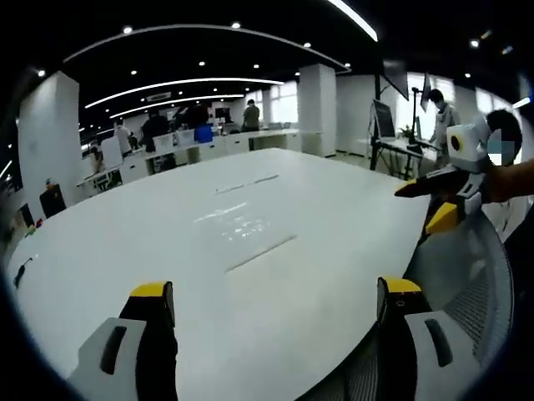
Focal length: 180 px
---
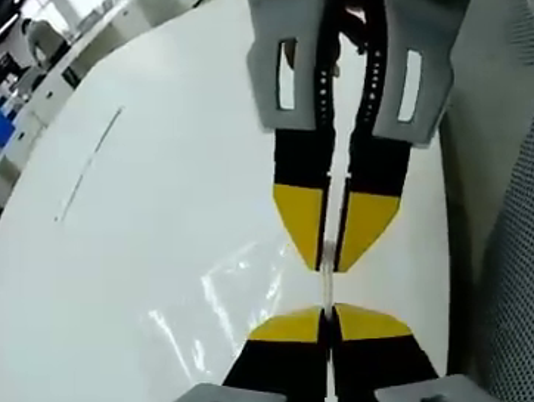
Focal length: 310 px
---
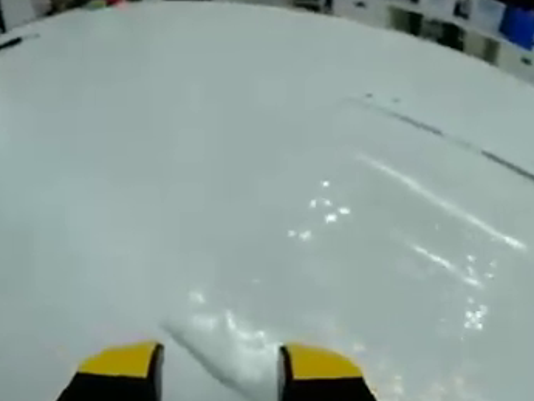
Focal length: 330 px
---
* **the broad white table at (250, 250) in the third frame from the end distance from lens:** 0.34 m
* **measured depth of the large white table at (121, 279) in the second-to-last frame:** 0.32 m
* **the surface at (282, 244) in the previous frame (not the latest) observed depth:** 0.25 m
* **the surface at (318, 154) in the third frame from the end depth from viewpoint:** 4.51 m
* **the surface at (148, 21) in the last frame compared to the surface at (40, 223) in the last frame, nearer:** the surface at (40, 223) in the last frame
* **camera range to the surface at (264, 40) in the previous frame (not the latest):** 0.10 m
